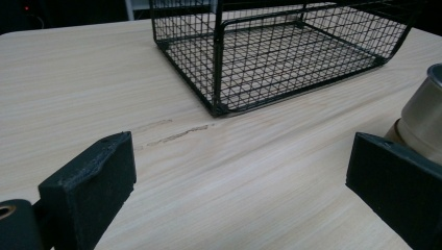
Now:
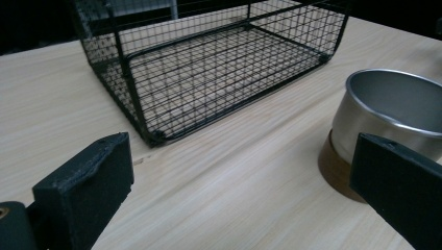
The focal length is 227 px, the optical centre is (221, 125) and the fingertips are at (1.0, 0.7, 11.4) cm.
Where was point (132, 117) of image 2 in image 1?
[198, 88]
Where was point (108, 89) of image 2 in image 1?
[173, 63]
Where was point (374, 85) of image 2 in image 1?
out of view
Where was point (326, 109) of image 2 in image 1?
[383, 107]
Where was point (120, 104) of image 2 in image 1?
[184, 77]
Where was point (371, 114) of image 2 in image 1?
out of view
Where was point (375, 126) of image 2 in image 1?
out of view
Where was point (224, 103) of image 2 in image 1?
[283, 88]
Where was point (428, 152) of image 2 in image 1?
out of view
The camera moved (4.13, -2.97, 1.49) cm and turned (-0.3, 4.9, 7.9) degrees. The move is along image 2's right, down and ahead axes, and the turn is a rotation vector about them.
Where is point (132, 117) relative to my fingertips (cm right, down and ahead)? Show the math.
In image 1: (198, 88)
Lens distortion: small
Without the rotation = (198, 88) rotated by (0.3, -4.9, -7.9) degrees = (173, 91)
Parallax in x = 173 − 132 = 41 px
Pixels from centre = 173 − 221 = -48 px
Depth = (focal length × move right − pixels from centre × move ahead) ÷ parallax = (227 × 4.13 − (-48) × 1.49) ÷ 41 = (937.51 − (-71.52)) ÷ 41 = 1009.03 ÷ 41 = 24.6 cm
Right of the camera = (x − centre x) × depth ÷ focal length = (132 − 221) × 24.6 ÷ 227 = -9.6 cm
Down from the camera = (y − centre y) × depth ÷ focal length = (117 − 125) × 24.6 ÷ 227 = -0.9 cm
From the fingertips = (right, down, depth) − fingertips = (-9.6, -0.9, 24.6) − (1.0, 0.7, 11.4) = (-10.6, -1.6, 13.2) cm
Between the fingers? no
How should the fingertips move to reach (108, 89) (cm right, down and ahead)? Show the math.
In image 1: (173, 63)
Lens distortion: small
Without the rotation = (173, 63) rotated by (0.3, -4.9, -7.9) degrees = (144, 69)
Parallax in x = 144 − 108 = 36 px
Pixels from centre = 144 − 221 = -77 px
Depth = (focal length × move right − pixels from centre × move ahead) ÷ parallax = (227 × 4.13 − (-77) × 1.49) ÷ 36 = (937.51 − (-114.73)) ÷ 36 = 1052.24 ÷ 36 = 29.2 cm
Right of the camera = (x − centre x) × depth ÷ focal length = (108 − 221) × 29.2 ÷ 227 = -14.5 cm
Down from the camera = (y − centre y) × depth ÷ focal length = (89 − 125) × 29.2 ÷ 227 = -4.6 cm
From the fingertips = (right, down, depth) − fingertips = (-14.5, -4.6, 29.2) − (1.0, 0.7, 11.4) = (-15.5, -5.3, 17.8) cm
Between the fingers? no
